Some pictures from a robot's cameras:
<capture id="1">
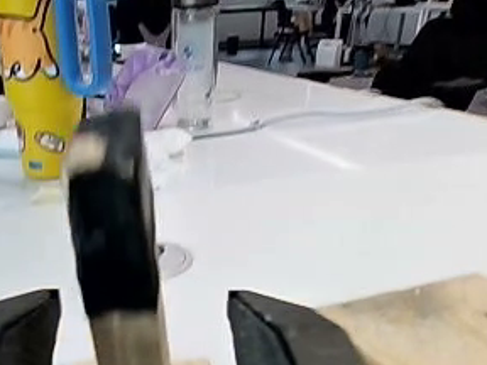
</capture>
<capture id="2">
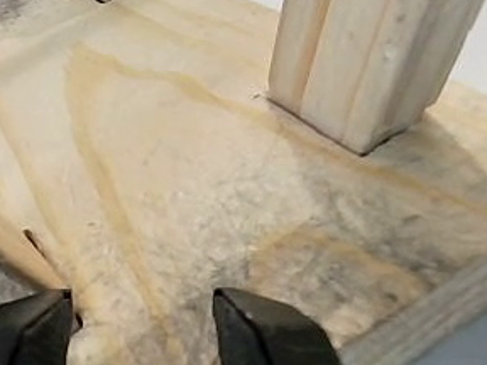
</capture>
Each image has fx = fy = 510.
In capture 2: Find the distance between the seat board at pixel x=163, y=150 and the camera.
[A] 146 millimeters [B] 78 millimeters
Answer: [A]
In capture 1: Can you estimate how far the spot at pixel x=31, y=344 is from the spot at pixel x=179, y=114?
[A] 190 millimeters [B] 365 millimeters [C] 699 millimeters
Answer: [C]
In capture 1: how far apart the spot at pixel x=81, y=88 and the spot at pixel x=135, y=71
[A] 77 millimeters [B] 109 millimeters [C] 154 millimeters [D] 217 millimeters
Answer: [D]
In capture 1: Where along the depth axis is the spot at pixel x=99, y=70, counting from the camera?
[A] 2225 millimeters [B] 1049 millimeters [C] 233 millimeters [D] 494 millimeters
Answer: [D]
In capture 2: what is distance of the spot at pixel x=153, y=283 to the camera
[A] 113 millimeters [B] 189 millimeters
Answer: [A]
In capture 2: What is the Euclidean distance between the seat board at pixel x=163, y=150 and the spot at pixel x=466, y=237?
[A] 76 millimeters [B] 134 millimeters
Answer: [A]
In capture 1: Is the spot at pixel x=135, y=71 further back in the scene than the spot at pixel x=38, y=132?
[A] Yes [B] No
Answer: [A]
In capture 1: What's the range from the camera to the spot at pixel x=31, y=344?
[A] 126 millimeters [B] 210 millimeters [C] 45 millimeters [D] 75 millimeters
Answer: [D]
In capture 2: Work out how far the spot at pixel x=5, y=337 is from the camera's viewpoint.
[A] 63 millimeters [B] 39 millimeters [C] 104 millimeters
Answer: [A]
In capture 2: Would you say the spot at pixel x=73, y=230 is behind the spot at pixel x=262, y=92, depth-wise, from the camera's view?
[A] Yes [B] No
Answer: [B]
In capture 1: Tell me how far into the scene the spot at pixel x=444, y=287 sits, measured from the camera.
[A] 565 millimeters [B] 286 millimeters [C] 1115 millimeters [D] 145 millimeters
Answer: [B]
